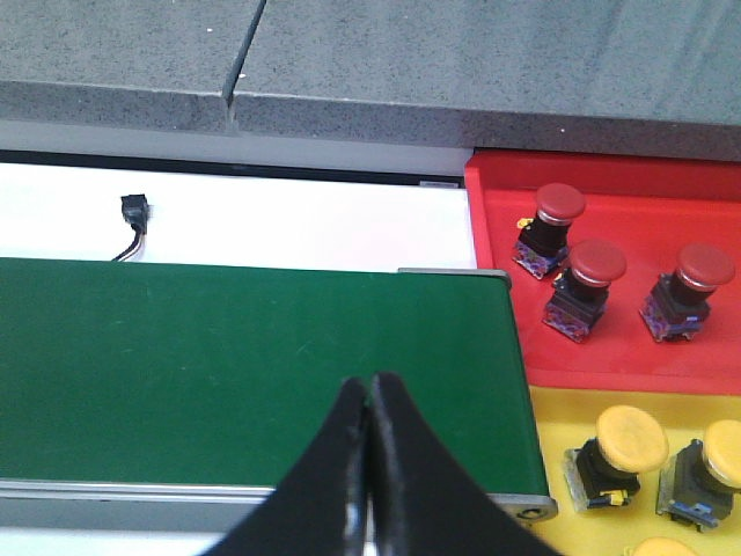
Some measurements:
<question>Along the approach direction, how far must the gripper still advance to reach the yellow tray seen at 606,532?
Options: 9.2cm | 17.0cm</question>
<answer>17.0cm</answer>
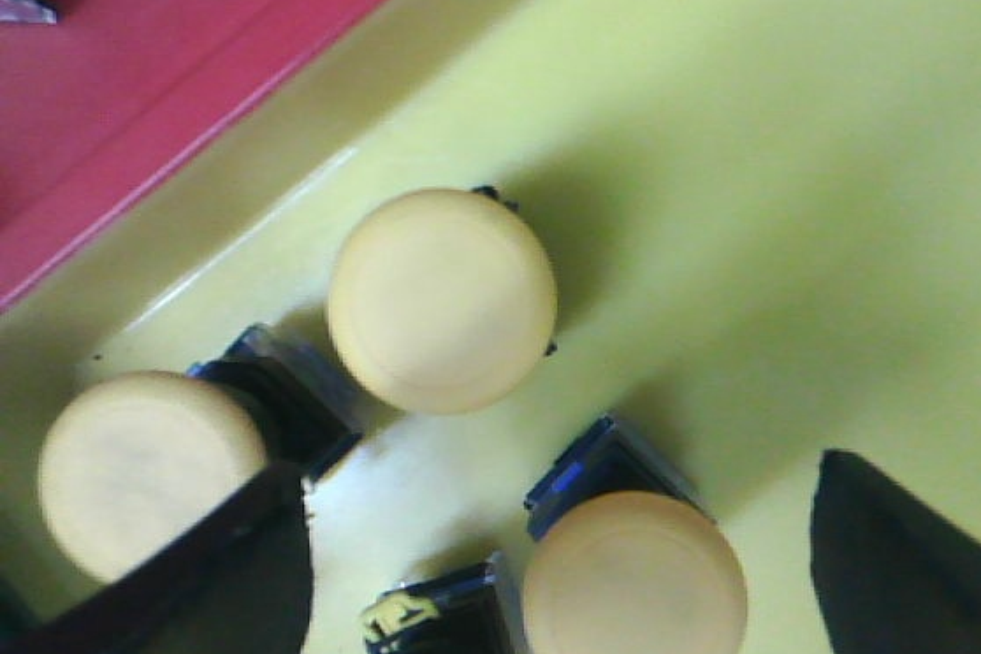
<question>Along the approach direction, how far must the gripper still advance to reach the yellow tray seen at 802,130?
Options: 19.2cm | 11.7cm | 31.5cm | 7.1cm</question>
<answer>11.7cm</answer>
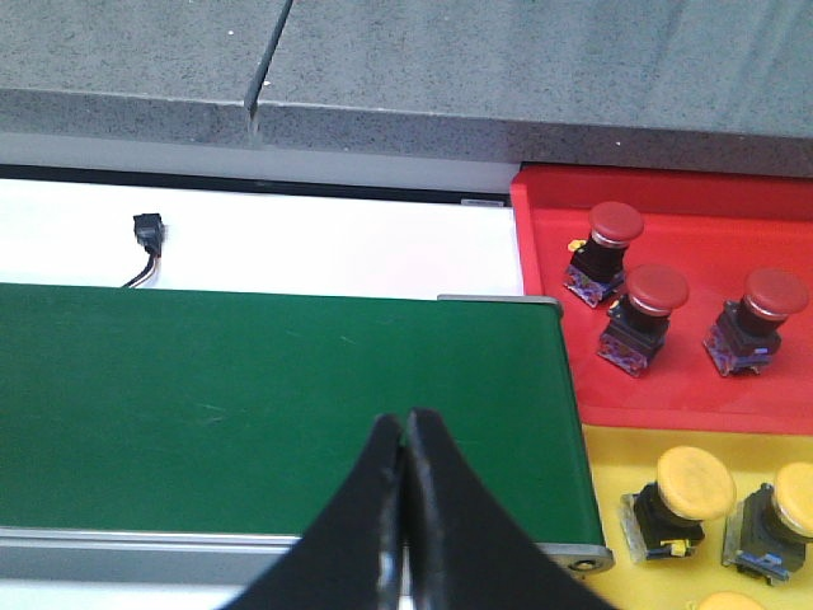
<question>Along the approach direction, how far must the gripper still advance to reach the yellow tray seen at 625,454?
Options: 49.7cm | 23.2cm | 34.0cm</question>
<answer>23.2cm</answer>
